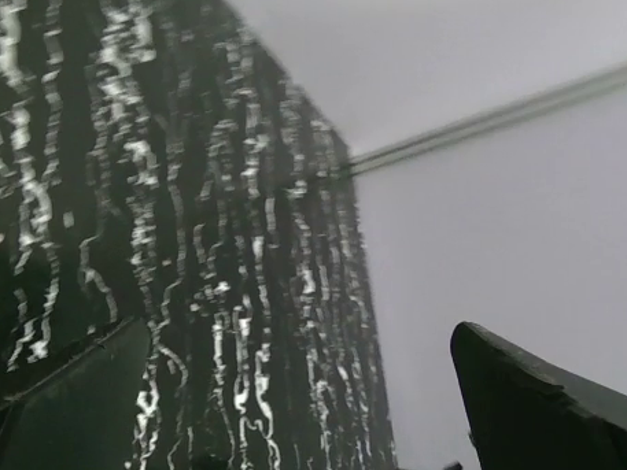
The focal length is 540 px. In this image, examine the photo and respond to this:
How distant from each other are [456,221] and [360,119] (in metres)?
0.26

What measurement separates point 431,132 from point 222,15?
1.629 ft

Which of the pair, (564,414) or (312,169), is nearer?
(564,414)

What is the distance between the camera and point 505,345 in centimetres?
12.2

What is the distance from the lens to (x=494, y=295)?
0.92 metres

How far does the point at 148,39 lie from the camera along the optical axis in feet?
1.75

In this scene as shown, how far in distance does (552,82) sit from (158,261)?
810 mm

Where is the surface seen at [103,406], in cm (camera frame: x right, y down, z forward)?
(-4.6, 3.7, 11.4)

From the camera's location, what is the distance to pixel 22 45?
38.1cm

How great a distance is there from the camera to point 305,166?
0.83 meters

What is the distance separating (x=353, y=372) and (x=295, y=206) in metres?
0.26

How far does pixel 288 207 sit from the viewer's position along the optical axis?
0.72m

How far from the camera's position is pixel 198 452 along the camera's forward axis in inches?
16.69

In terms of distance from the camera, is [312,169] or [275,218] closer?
[275,218]

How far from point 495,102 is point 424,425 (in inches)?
23.42

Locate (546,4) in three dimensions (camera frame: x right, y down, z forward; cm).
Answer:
(33.9, -33.5, 79.5)

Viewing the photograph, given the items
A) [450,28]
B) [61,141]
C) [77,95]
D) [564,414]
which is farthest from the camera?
[450,28]

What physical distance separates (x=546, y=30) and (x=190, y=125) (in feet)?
1.97

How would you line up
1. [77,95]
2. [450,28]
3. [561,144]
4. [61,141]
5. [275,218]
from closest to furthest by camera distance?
[61,141] < [77,95] < [275,218] < [450,28] < [561,144]

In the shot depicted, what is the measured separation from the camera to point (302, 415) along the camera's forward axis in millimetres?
599

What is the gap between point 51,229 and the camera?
357 mm

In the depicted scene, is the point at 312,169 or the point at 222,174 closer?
the point at 222,174

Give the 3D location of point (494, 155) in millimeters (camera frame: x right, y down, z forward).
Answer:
(335, -147, 1002)
